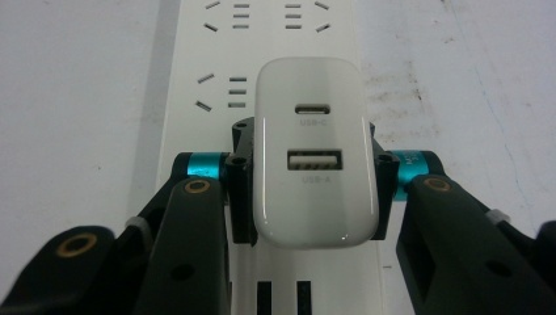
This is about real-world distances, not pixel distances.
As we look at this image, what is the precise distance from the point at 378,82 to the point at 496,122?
67 mm

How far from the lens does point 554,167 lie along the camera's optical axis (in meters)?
0.147

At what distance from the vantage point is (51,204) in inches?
5.41

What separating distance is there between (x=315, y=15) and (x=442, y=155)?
0.097m

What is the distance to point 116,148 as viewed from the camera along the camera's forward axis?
5.78 inches

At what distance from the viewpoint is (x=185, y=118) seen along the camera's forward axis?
120 millimetres

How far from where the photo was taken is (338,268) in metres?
0.102

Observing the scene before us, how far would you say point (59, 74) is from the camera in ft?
0.527

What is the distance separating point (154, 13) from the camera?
0.175 m

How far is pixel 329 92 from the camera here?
0.083m

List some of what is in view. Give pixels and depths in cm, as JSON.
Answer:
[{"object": "white USB charger", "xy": [315, 150], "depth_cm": 7.8}]

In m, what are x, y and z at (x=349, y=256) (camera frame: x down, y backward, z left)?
(0.036, -0.103, -0.026)

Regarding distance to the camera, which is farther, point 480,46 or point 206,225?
point 480,46

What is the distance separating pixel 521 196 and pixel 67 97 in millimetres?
244

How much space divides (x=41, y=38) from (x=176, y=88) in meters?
0.113

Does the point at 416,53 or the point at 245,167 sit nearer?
the point at 245,167

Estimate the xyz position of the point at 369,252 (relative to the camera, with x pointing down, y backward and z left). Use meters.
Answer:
(0.035, -0.104, -0.033)

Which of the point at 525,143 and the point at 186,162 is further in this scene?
the point at 525,143
